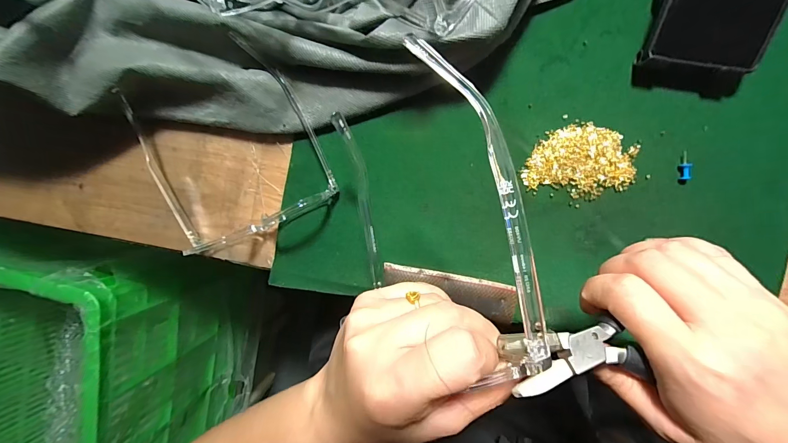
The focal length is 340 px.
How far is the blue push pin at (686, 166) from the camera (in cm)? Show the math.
Endpoints: (686, 151), (684, 182)
Physical size ≈ 2.5 cm
Size in pixels = √((686 - 684)² + (182 - 151)²) = 31 px
Depth = focal length × physical size / size in pixels = 340 × 2.5 / 31 = 27.4 cm
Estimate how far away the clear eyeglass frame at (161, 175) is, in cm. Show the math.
Endpoints: (230, 36), (308, 212)
Physical size ≈ 17.7 cm
Size in pixels = √((308 - 230)² + (212 - 36)²) = 193 px
Depth = focal length × physical size / size in pixels = 340 × 17.7 / 193 = 31.2 cm
